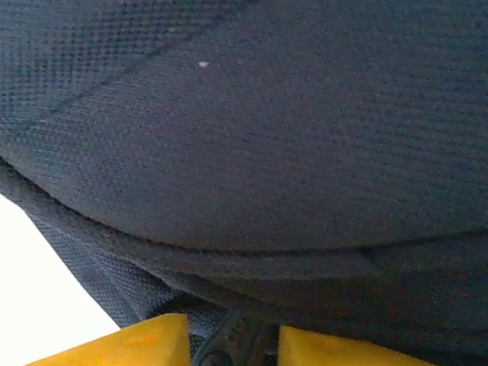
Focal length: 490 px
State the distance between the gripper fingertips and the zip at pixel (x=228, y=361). approx 0.4 in
